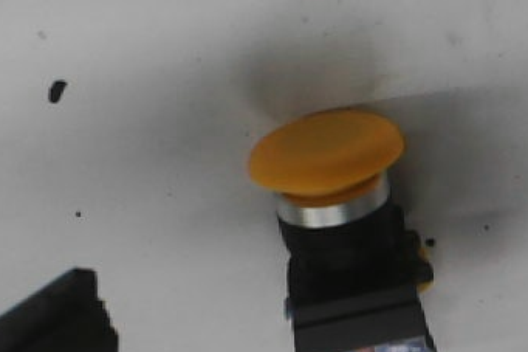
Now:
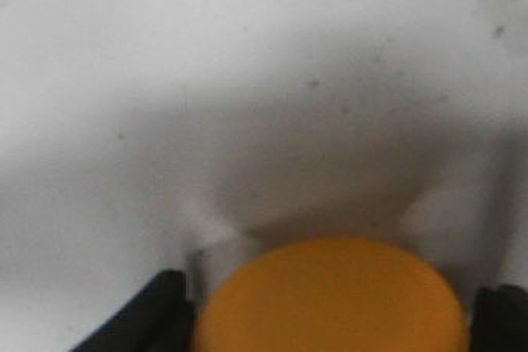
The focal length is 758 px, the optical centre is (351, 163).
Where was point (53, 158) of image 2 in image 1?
[160, 76]
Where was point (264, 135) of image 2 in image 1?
[279, 53]
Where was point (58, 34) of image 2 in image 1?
[163, 1]
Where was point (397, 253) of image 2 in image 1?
[363, 113]
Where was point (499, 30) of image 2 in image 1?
out of view
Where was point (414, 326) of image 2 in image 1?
[374, 136]
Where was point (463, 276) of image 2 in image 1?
[408, 139]
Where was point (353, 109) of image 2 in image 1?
[329, 33]
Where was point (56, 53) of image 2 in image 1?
[162, 11]
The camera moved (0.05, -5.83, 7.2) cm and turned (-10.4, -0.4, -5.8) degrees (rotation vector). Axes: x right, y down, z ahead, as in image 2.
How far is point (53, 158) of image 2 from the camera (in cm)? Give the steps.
Match in image 1: (160, 76)
Lens distortion: small
Corrected for the turn = (160, 76) rotated by (10.4, 0.4, 5.8) degrees = (175, -87)
Shift in y = -87 - 158 = -245 px
Pixels from centre = -87 - 163 = -250 px
Depth = (focal length × move down - pixels from centre × move ahead) / shift = (758 × (-5.83) - (-250) × 7.2) / (-245) = (-4419.14 - (-1800)) / (-245) = -2619.14 / (-245) = 10.7 cm
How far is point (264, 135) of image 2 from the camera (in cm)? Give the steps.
Match in image 1: (279, 53)
Lens distortion: small
Corrected for the turn = (279, 53) rotated by (10.4, 0.4, 5.8) degrees = (300, -99)
Shift in y = -99 - 135 = -234 px
Pixels from centre = -99 - 163 = -262 px
Depth = (focal length × move down - pixels from centre × move ahead) / shift = (758 × (-5.83) - (-262) × 7.2) / (-234) = (-4419.14 - (-1886.4)) / (-234) = -2532.74 / (-234) = 10.8 cm
